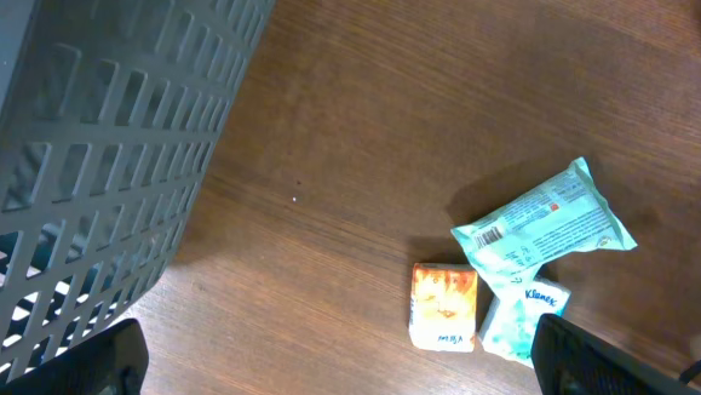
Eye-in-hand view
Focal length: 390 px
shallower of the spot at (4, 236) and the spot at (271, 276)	The spot at (4, 236)
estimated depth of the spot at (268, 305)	386 millimeters
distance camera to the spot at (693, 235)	348 millimeters
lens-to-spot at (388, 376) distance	382 millimeters
